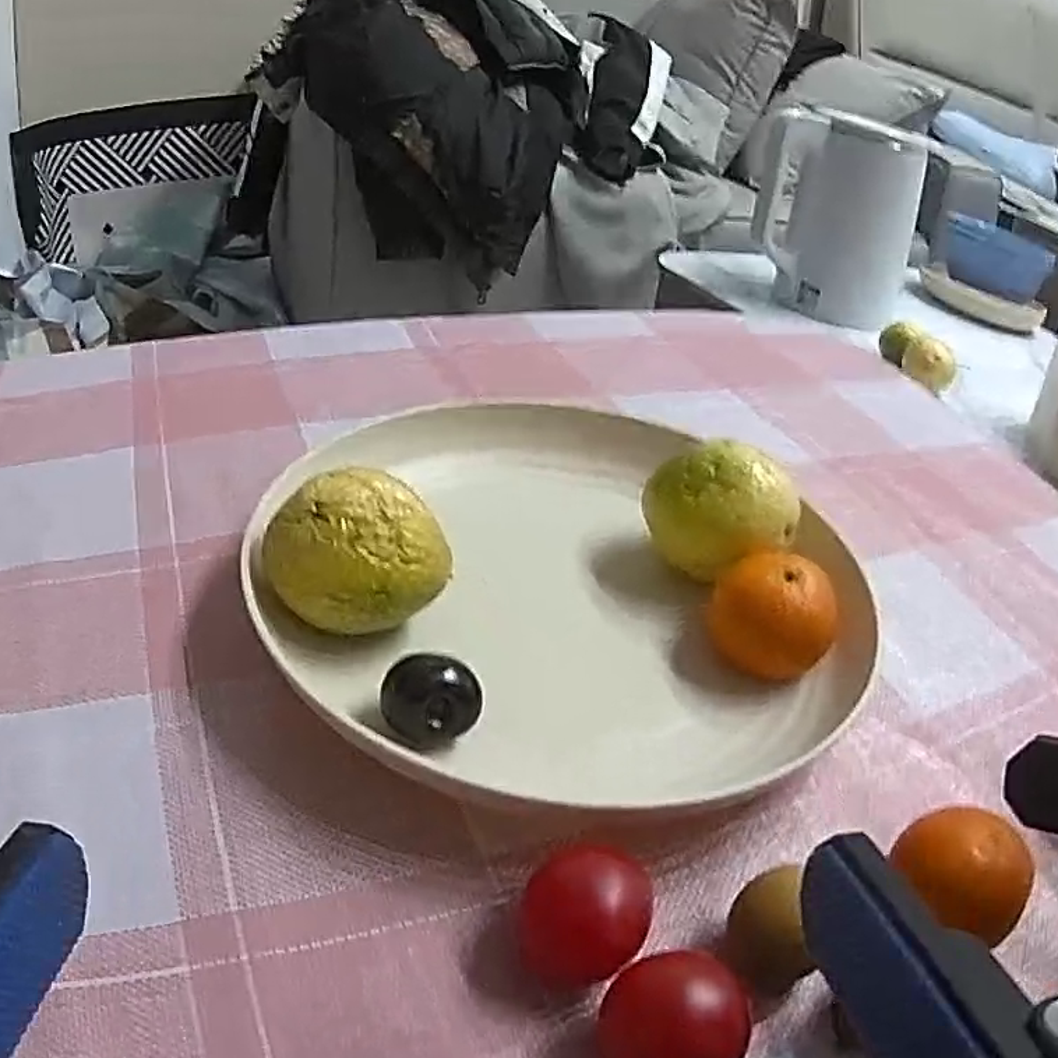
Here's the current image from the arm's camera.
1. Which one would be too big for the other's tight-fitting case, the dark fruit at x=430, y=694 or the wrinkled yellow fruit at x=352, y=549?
The wrinkled yellow fruit.
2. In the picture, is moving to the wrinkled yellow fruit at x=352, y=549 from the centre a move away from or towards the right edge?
Away from.
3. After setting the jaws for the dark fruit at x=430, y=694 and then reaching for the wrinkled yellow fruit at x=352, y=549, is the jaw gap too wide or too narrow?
Too narrow.
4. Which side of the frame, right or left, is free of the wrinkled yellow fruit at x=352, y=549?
Right.
